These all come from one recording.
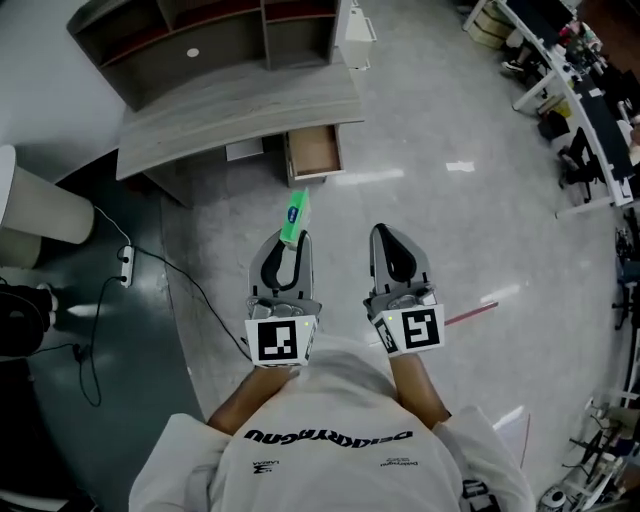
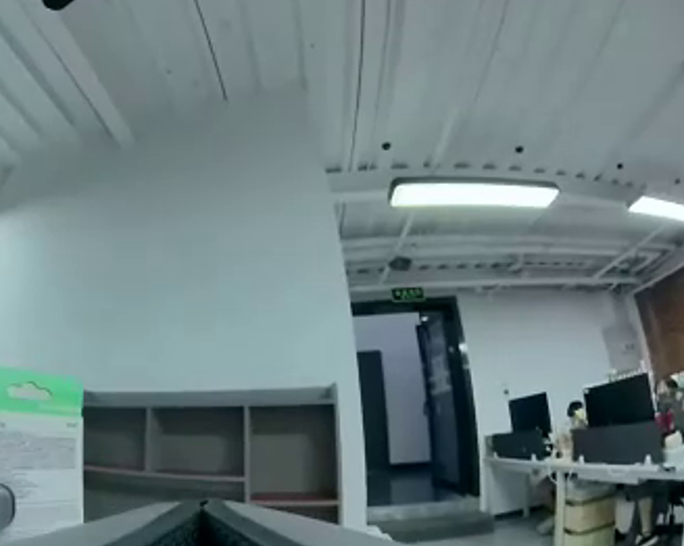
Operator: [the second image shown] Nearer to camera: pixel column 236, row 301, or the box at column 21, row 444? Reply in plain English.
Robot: Comparing pixel column 236, row 301 with the box at column 21, row 444, the nearer to the camera is the box at column 21, row 444.
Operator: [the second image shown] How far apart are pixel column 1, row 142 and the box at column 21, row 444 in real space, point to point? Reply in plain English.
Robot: The distance separating pixel column 1, row 142 and the box at column 21, row 444 is roughly 2.28 m.
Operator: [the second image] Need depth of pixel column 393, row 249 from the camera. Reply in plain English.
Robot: The camera sees pixel column 393, row 249 at a depth of 2.92 m.
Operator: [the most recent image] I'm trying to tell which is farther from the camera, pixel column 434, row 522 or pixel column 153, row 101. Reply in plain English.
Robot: Depth comparison of pixel column 434, row 522 and pixel column 153, row 101: the farther is pixel column 434, row 522.
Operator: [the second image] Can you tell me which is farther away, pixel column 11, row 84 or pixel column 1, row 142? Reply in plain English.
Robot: Of the two, pixel column 11, row 84 and pixel column 1, row 142, the farther is pixel column 1, row 142.
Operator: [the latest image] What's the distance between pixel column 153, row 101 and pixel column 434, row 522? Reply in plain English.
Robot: The estimated distance from pixel column 434, row 522 to pixel column 153, row 101 is 4.23 m.
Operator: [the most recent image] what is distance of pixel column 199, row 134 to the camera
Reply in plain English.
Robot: The depth of pixel column 199, row 134 is 1.42 m.
